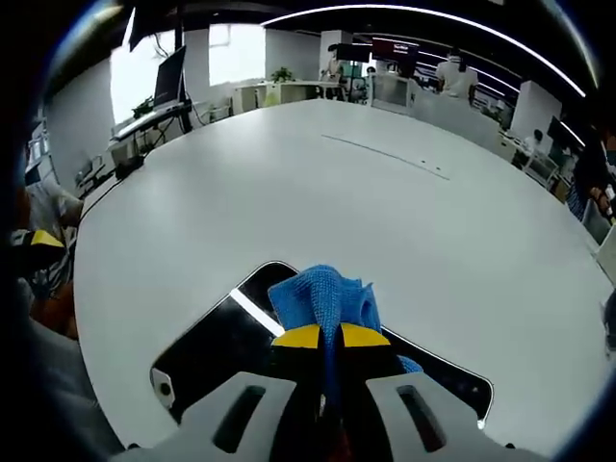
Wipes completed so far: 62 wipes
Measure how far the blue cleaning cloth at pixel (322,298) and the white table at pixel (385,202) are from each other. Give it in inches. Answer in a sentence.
The direct distance between the blue cleaning cloth at pixel (322,298) and the white table at pixel (385,202) works out to 6.8 inches.
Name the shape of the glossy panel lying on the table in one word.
Rectangle
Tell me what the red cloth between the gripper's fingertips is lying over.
The cloth is blue, not red; it's over a dark, shiny panel.
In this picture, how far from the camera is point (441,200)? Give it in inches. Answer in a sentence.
The picture puts point (441,200) at a depth of 10.1 inches.
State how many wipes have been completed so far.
62 wipes
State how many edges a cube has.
12 edges
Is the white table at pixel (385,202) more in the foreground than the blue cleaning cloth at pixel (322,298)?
no
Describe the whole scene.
A gripper with yellow tips holds a blue cloth over a dark, glossy panel on a large white table. Behind it is an office with desks, monitors, plants and a few people. Bright windows and long strip lights illuminate the room.
